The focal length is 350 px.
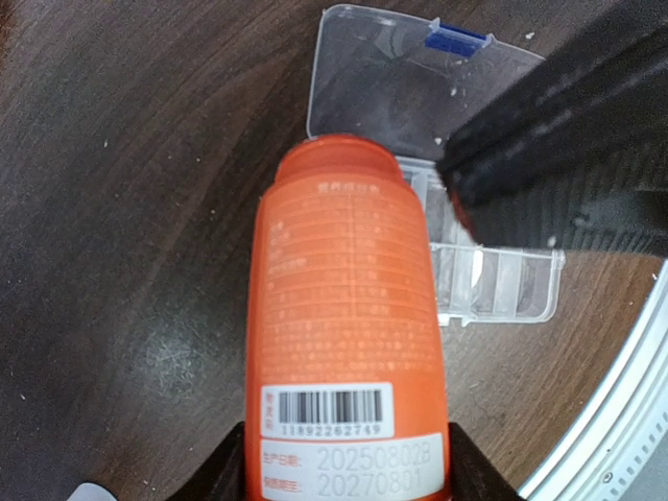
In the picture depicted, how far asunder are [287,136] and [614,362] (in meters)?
0.24

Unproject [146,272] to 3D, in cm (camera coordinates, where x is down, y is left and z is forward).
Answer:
(0.5, 9.3, 14.9)

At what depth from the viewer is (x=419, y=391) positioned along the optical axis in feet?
0.23

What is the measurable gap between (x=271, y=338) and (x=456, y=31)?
14.8 centimetres

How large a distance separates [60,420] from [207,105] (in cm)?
19.5

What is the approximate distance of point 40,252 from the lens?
0.14m

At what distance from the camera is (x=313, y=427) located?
0.06 metres

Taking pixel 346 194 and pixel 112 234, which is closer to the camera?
pixel 346 194

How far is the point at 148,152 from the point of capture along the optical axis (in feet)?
0.48

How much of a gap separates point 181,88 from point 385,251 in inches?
5.48

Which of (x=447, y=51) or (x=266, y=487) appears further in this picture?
(x=447, y=51)

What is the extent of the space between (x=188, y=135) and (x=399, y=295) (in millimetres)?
131

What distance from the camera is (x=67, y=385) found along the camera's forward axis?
0.477 feet

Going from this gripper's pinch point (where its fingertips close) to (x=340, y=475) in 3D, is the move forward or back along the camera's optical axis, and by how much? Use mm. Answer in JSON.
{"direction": "back", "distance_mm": 35}

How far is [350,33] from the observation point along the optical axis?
0.503ft

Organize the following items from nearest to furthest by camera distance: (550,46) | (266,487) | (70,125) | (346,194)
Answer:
(266,487)
(346,194)
(70,125)
(550,46)

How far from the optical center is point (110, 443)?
0.490 ft

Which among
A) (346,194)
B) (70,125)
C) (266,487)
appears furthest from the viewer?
(70,125)

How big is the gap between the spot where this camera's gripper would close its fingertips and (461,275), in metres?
0.10

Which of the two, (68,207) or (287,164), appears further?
(68,207)

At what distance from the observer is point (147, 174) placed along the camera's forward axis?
0.481 feet

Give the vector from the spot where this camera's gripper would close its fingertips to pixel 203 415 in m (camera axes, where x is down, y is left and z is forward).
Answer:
(0.024, 0.071, 0.062)

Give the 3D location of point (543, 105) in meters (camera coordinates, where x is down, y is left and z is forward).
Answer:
(-0.018, -0.023, 0.033)

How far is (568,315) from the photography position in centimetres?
17.4

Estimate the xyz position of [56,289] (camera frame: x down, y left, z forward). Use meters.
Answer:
(0.015, 0.151, 0.143)

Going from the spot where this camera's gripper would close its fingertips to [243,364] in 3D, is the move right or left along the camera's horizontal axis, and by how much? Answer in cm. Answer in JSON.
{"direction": "left", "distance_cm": 4.8}

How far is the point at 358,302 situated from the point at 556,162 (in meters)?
0.05
